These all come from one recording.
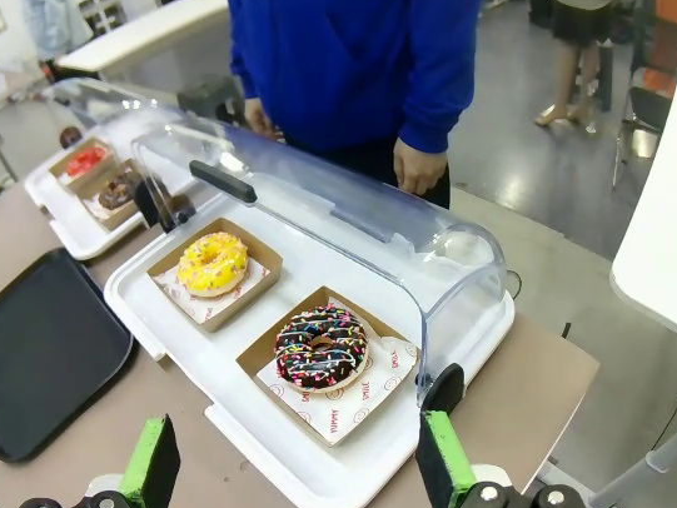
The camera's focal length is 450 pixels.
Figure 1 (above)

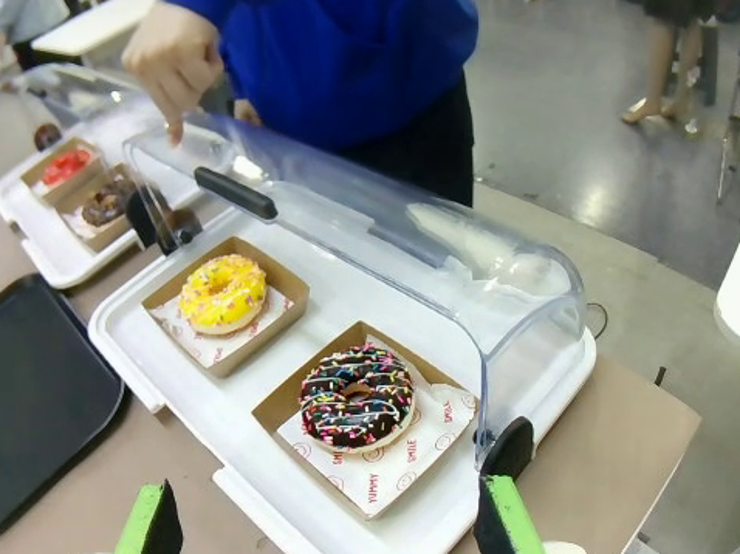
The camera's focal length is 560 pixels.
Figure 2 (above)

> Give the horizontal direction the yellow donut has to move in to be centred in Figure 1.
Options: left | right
right
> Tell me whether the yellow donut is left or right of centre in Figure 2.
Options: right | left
left
